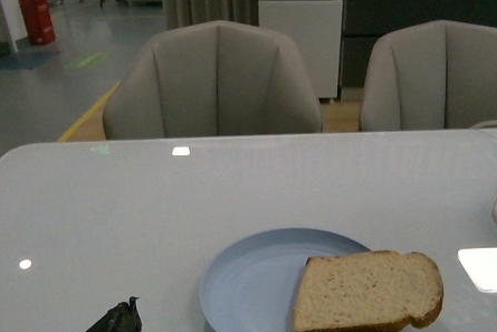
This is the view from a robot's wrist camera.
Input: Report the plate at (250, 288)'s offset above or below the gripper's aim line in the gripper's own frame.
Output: down 254 millimetres
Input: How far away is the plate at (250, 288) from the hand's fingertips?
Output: 389 millimetres
